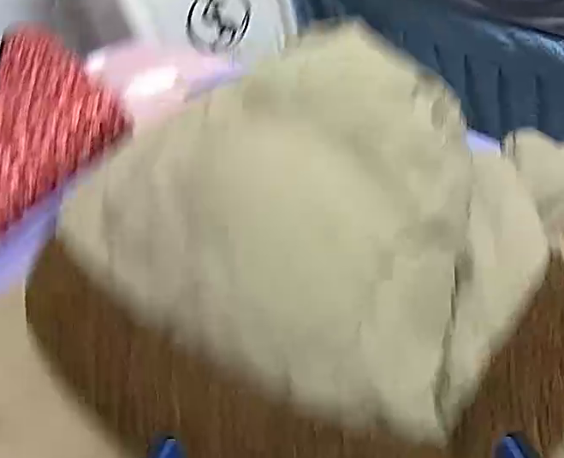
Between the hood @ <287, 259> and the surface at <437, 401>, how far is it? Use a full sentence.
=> In the real scene, the surface at <437, 401> and the hood @ <287, 259> are separated by 74 mm, point to point.
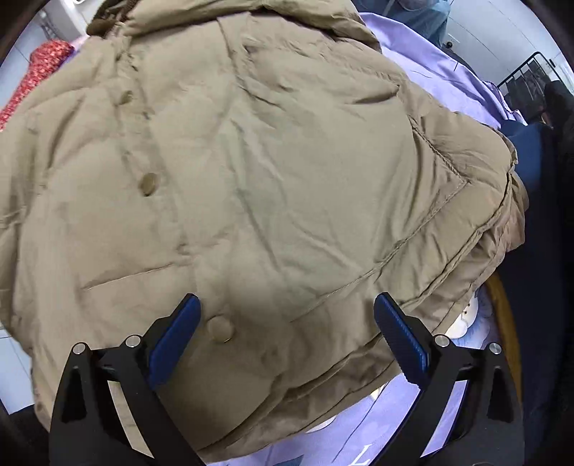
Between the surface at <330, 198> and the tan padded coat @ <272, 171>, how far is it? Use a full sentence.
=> In the real scene, the tan padded coat @ <272, 171> and the surface at <330, 198> are separated by 42 mm, point to point.
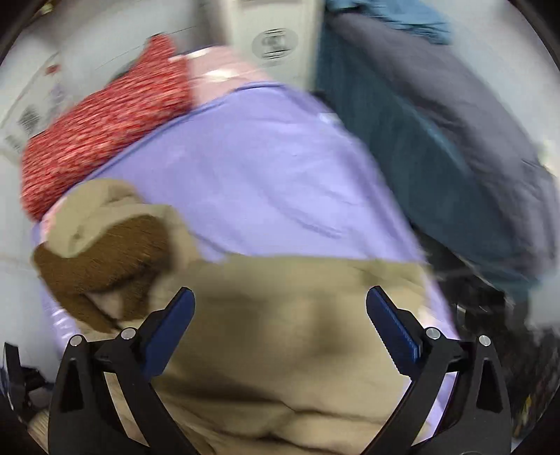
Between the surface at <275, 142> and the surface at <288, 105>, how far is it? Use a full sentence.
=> In the real scene, the surface at <288, 105> and the surface at <275, 142> are separated by 96 mm, point to point.
